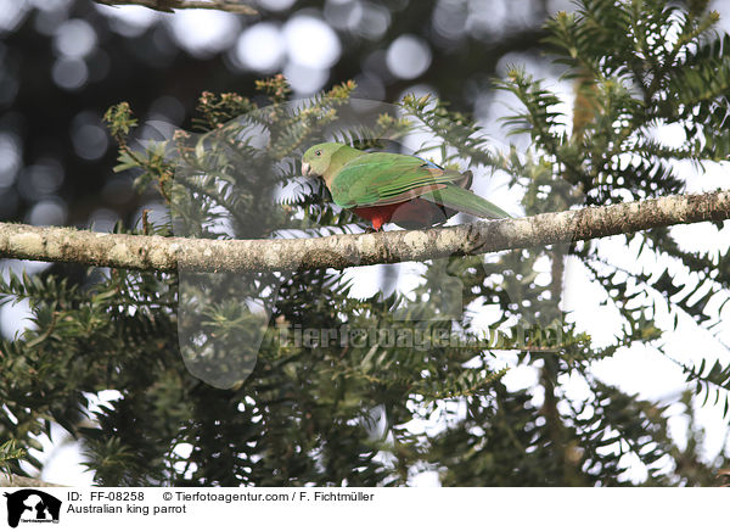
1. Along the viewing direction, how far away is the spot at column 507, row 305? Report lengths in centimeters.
165
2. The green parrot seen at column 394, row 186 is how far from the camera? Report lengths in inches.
63
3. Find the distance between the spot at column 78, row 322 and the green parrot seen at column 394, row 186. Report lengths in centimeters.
68
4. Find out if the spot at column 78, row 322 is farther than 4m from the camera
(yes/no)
No
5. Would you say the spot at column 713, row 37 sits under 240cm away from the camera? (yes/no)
Yes
